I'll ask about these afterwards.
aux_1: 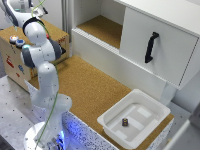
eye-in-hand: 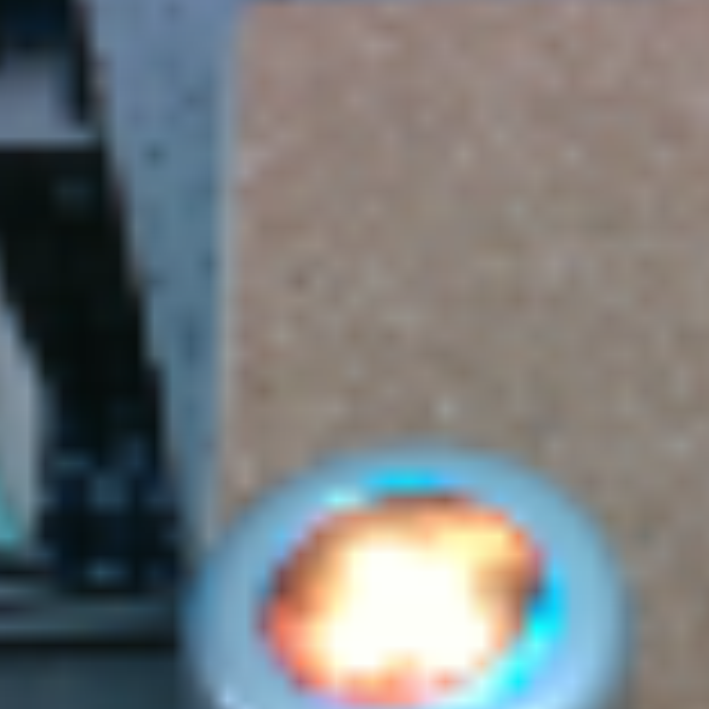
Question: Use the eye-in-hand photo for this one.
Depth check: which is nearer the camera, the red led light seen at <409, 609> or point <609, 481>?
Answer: The red led light seen at <409, 609>.

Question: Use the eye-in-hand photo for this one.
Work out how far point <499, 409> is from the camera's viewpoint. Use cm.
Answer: 36.1 cm.

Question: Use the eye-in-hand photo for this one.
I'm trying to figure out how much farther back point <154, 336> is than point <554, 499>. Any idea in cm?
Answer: 94.6 cm.

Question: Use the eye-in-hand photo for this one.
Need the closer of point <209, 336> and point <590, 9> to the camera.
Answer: Point <590, 9>.

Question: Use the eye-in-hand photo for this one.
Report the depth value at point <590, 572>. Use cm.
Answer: 28.4 cm.

